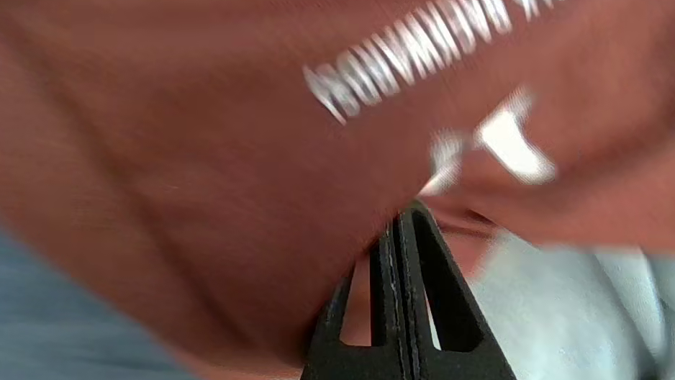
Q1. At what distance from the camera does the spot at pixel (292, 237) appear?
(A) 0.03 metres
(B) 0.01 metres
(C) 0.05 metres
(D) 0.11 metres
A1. D

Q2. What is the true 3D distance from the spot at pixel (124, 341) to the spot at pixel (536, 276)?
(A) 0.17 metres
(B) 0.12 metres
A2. A

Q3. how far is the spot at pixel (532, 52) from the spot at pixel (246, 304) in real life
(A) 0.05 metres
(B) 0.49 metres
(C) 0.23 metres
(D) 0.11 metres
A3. D

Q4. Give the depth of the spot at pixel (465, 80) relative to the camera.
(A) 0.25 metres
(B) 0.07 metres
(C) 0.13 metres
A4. C

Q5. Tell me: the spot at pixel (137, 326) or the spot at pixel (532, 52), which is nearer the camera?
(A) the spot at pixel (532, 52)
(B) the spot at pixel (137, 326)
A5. B

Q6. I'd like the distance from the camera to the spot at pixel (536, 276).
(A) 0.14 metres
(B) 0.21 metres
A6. B

